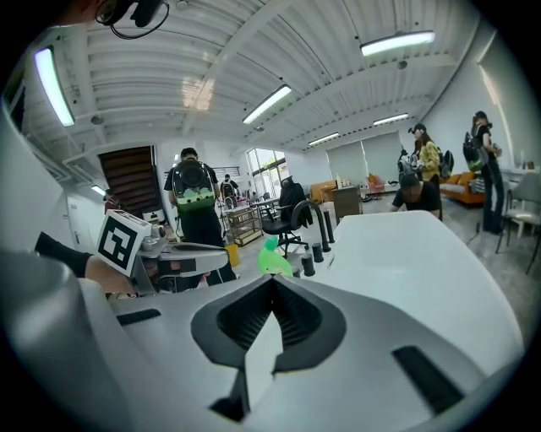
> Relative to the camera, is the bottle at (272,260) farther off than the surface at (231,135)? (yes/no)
No
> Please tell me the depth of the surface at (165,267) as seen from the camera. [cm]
12.3
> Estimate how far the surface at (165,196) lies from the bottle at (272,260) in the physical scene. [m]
2.941
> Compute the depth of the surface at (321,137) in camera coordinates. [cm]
413.9
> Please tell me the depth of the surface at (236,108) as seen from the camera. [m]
2.221
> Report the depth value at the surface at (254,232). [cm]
318.8
